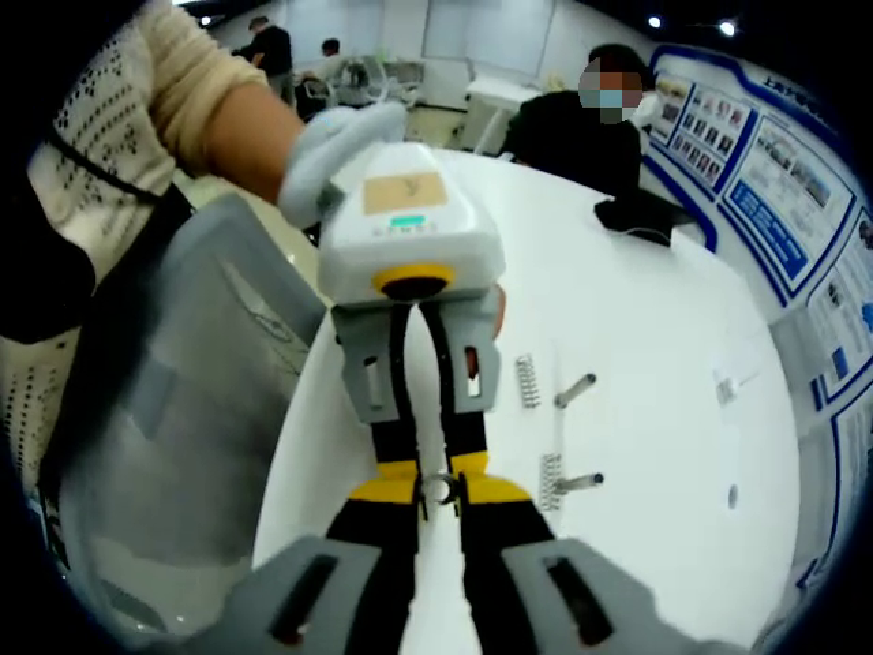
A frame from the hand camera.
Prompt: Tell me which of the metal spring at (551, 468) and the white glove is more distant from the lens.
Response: metal spring

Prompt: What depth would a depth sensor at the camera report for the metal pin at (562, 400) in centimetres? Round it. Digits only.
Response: 25

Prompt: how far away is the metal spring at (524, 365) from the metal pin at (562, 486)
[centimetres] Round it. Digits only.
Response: 12

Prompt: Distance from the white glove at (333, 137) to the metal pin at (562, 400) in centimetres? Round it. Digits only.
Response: 27

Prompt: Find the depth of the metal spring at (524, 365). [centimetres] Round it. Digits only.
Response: 28

